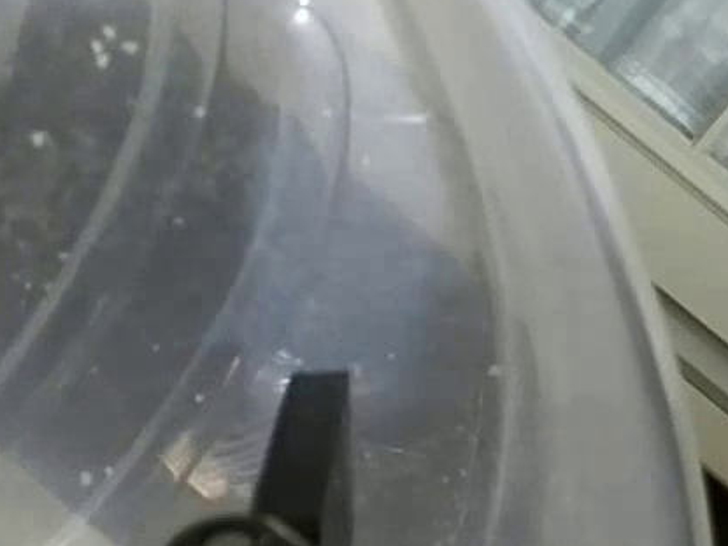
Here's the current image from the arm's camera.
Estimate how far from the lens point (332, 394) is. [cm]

roughly 15.0 centimeters

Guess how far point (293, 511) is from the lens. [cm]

roughly 12.6 centimeters

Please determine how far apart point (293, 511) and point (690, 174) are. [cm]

roughly 119.0 centimeters

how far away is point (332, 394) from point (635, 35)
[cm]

roughly 116.2 centimeters

